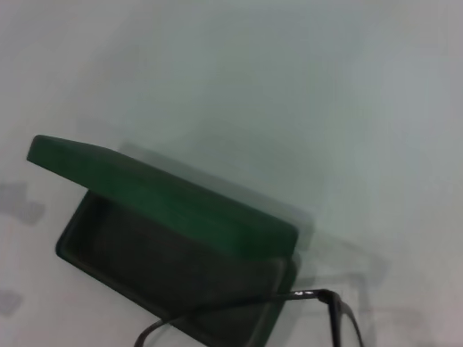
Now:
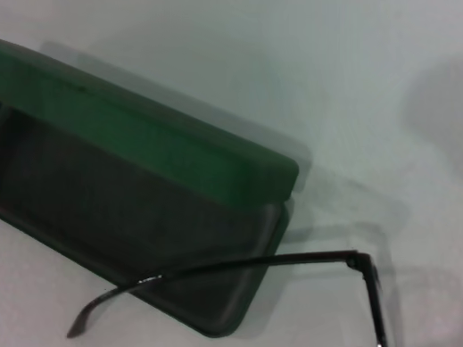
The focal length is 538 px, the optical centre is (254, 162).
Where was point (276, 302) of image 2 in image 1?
[286, 336]
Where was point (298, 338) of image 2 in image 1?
out of view
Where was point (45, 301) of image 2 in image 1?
[115, 333]
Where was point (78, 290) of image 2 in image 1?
[139, 325]
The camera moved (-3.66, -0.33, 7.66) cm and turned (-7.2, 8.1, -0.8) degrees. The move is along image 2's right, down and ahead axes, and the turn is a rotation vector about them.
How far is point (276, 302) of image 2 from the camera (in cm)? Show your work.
Same point in image 1: (286, 336)
Lens distortion: small
Without the rotation = (286, 336) rotated by (7.2, -8.1, 0.8) degrees = (208, 264)
Shift in x = 208 - 276 = -68 px
Pixels from centre = 208 - 254 = -46 px
Depth = (focal length * move right - pixels from centre * move ahead) / shift = (538 * (-3.66) - (-46) * 7.66) / (-68) = (-1969.08 - (-352.36)) / (-68) = -1616.72 / (-68) = 23.8 cm
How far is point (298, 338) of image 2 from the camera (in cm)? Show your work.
Same point in image 1: out of view, so can't triangulate
Depth ~ 23.3 cm
